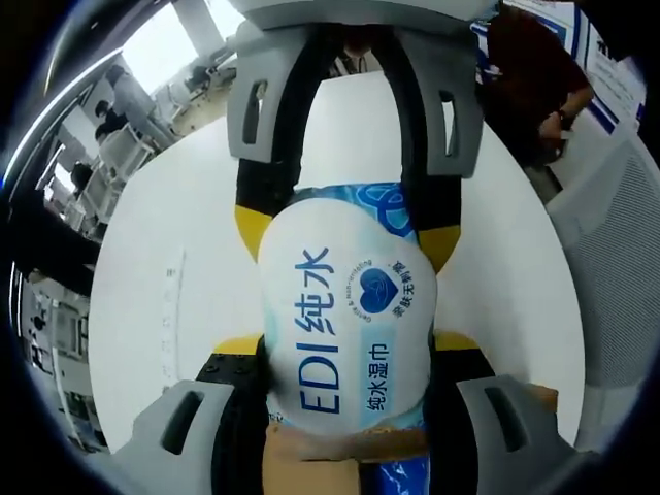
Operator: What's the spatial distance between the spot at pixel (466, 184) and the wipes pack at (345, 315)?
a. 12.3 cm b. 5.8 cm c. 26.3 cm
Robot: c
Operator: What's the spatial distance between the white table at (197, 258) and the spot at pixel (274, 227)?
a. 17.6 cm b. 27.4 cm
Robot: b
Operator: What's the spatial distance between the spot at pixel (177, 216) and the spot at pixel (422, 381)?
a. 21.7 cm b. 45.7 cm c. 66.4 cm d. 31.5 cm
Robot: b
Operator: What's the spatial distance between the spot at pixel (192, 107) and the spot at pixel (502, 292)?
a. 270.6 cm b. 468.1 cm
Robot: b
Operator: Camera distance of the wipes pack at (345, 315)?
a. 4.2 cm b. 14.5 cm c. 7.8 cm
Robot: c
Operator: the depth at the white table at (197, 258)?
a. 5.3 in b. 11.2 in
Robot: b
